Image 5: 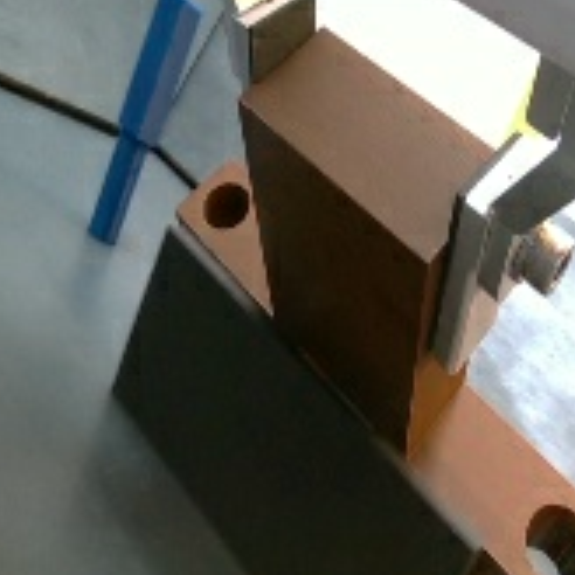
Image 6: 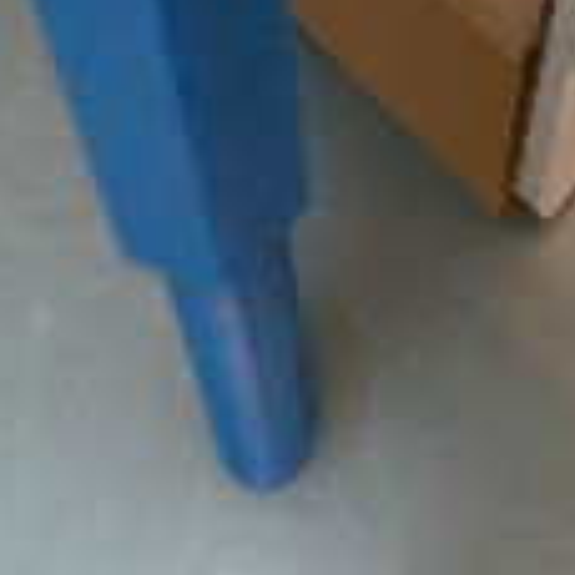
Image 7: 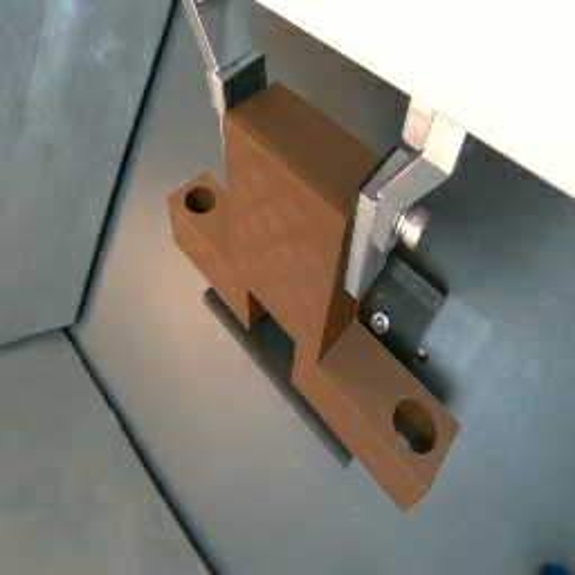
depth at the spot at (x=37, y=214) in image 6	0.15 meters
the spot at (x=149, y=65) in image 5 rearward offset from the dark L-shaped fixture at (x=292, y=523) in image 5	0.13 meters
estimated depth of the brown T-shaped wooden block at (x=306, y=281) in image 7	0.14 meters
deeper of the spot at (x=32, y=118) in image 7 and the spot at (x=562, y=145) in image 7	the spot at (x=32, y=118) in image 7
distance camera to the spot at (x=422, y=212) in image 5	0.12 meters
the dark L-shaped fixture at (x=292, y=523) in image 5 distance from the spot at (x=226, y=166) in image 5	0.13 meters
